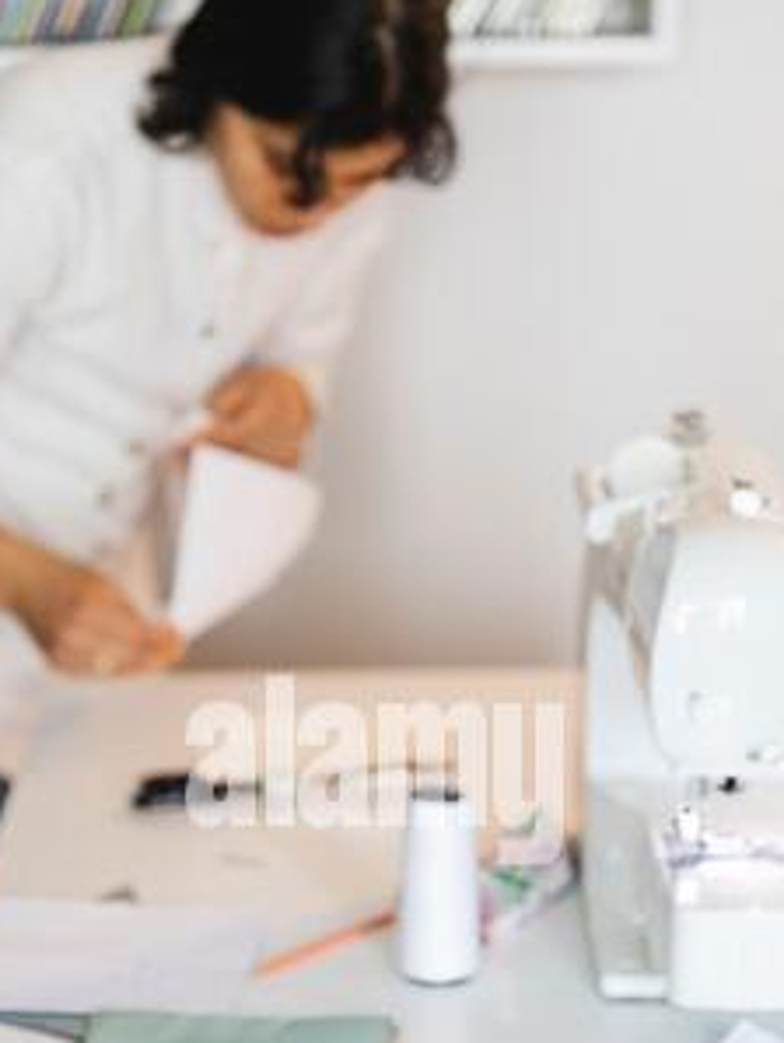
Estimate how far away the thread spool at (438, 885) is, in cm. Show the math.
Edge pixels: (439, 786), (438, 986)
True span parallel to the image plane ≈ 15.9 cm
Apparent span = sqrt((439 - 438)^2 + (986 - 786)^2) = 200 px
Focal length ≈ 2260 px
Distance = focal length * true span / apparent span = 2260 * 15.9 / 200 = 179.7 cm
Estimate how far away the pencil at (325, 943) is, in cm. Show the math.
Edge pixels: (257, 971), (395, 915)
True span parallel to the image plane ≈ 12.4 cm
Apparent span = sqrt((395 - 257)^2 + (971 - 915)^2) = 149 px
Distance = focal length * true span / apparent span = 2260 * 12.4 / 149 = 188.1 cm
